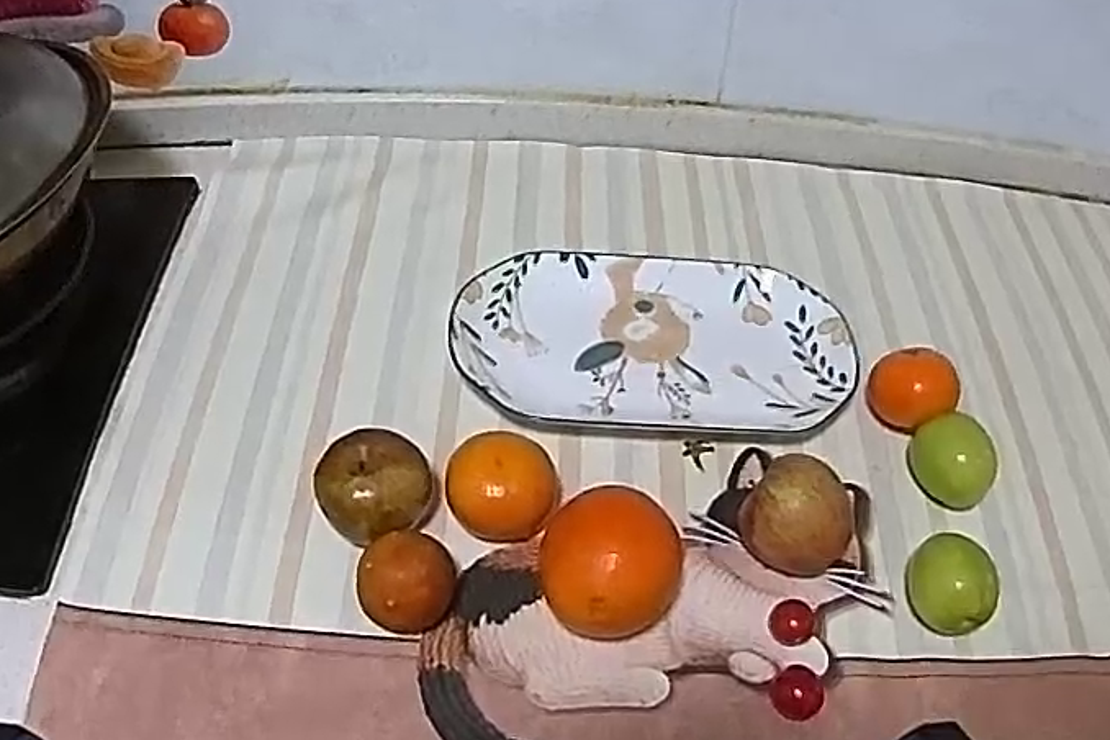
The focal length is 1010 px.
Operator: In this photo, which edge of the pear-like fruit at x=799, y=511 faces toward the brownish apple at x=369, y=485: left or right?
Robot: Left.
Operator: Asked which side of the pear-like fruit at x=799, y=511 the brownish apple at x=369, y=485 is on, which answer would be the truth, left or right?
Robot: Left.
